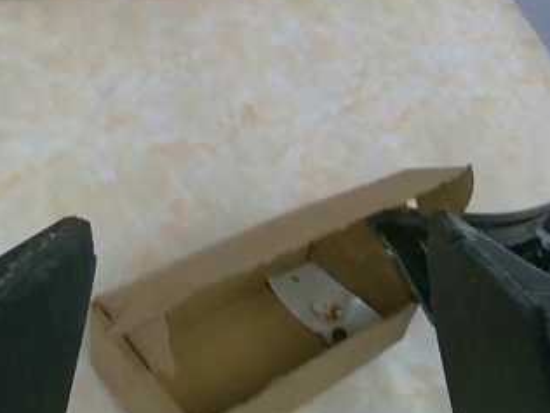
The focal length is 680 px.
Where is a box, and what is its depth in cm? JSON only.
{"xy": [202, 356], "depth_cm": 42.8}
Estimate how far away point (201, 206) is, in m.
0.49
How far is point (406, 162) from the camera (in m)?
0.60
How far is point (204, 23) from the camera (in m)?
0.59
